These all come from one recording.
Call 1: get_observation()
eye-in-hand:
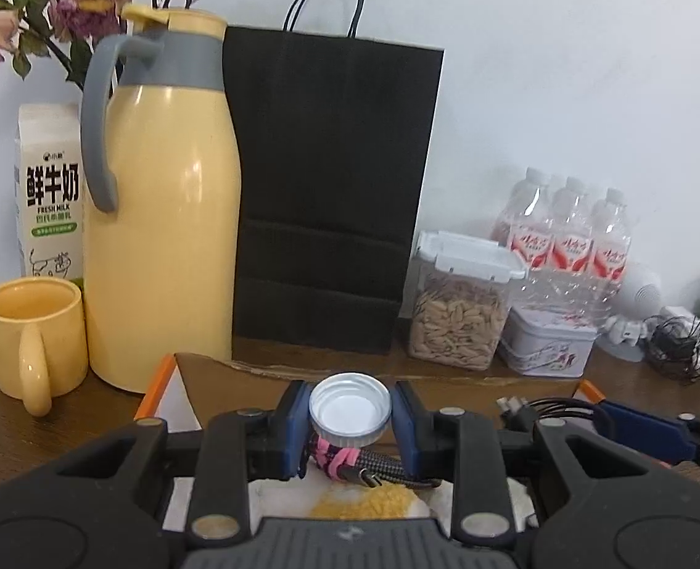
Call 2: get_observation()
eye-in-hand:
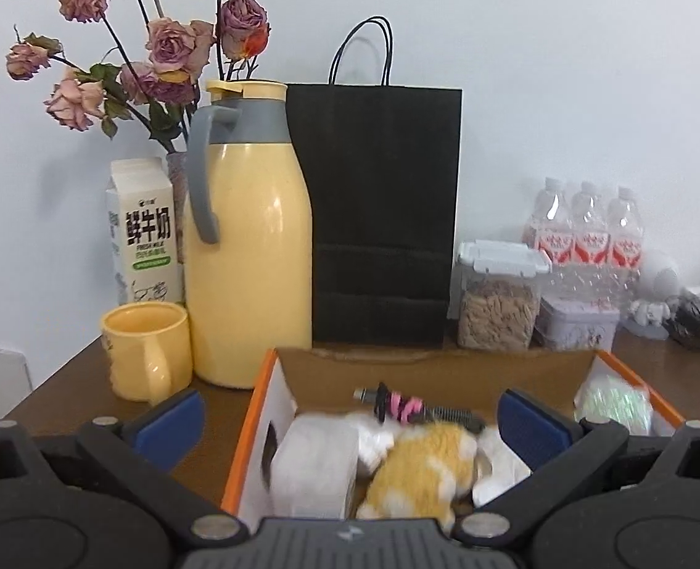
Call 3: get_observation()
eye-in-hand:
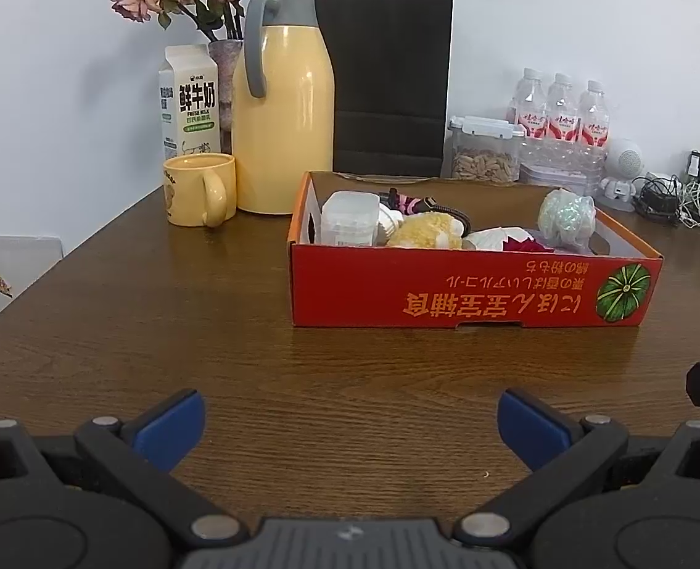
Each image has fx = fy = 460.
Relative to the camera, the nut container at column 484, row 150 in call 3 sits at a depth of 66.0 cm.
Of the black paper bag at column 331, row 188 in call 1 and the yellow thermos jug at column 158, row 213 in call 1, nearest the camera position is the yellow thermos jug.
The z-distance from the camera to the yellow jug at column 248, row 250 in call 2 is 43.0 cm.
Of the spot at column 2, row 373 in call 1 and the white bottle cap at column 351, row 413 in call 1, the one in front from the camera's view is the white bottle cap at column 351, row 413 in call 1.
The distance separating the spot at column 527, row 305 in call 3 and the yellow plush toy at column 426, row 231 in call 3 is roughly 10.7 cm.
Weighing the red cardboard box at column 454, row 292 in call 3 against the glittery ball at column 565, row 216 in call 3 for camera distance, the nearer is the red cardboard box.
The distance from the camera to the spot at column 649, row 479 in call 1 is 6.3 cm.
